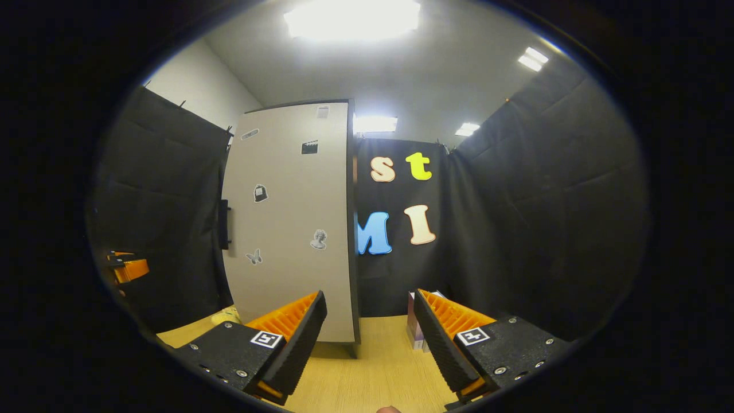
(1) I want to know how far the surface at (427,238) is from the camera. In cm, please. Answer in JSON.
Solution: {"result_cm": 111.2}
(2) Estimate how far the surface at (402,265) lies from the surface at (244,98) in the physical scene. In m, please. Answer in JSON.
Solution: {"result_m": 2.968}
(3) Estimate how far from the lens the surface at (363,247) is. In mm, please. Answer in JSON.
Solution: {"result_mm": 1085}
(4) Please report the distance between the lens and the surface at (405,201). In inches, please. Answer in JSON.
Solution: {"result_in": 47.0}
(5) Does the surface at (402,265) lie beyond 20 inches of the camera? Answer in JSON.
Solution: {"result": true}
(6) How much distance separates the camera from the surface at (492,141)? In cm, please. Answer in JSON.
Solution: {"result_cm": 78.5}
